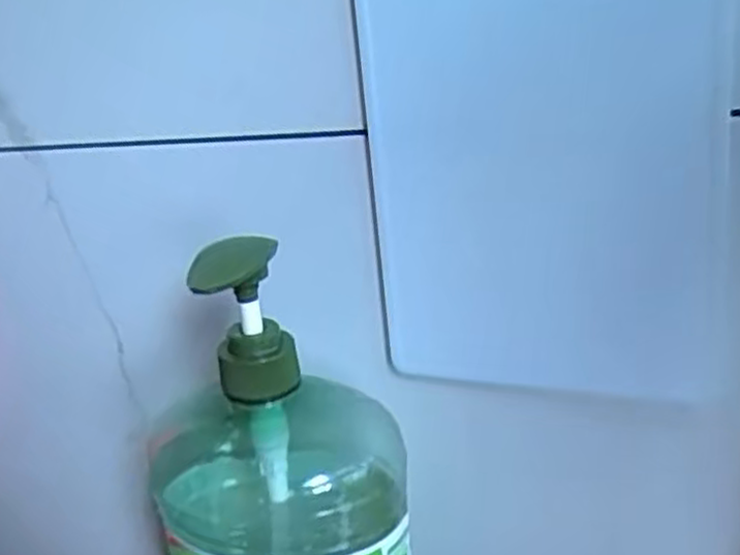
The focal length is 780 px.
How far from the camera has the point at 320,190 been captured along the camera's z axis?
15.97 inches

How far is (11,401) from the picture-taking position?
1.841 ft

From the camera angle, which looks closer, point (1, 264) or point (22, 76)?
point (22, 76)

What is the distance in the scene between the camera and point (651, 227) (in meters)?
0.48

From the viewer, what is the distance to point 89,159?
1.414 feet

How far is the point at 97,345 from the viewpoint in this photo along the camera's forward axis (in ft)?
1.59

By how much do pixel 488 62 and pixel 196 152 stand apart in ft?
0.67

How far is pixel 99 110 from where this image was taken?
446 mm

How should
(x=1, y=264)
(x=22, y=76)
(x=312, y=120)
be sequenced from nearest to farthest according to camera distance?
(x=312, y=120), (x=22, y=76), (x=1, y=264)

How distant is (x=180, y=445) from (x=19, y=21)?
26.2 centimetres

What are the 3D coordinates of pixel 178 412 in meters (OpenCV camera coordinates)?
(-0.097, 0.068, 0.392)

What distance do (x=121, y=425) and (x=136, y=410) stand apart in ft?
0.08

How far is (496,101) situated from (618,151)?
117mm

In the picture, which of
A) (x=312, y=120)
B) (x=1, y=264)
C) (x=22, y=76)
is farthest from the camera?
(x=1, y=264)

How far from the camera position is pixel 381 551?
0.35 m

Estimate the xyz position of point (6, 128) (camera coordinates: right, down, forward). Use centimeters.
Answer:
(-21.3, -8.7, 43.4)

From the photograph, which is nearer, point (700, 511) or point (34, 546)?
point (700, 511)

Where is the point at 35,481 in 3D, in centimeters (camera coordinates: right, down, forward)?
(-24.7, 15.1, 56.5)

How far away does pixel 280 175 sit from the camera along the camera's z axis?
0.40m

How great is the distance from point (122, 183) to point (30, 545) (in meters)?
0.32

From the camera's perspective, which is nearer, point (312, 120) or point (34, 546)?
point (312, 120)

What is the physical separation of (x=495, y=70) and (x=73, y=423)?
0.37 meters

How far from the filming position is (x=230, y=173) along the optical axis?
1.345 ft
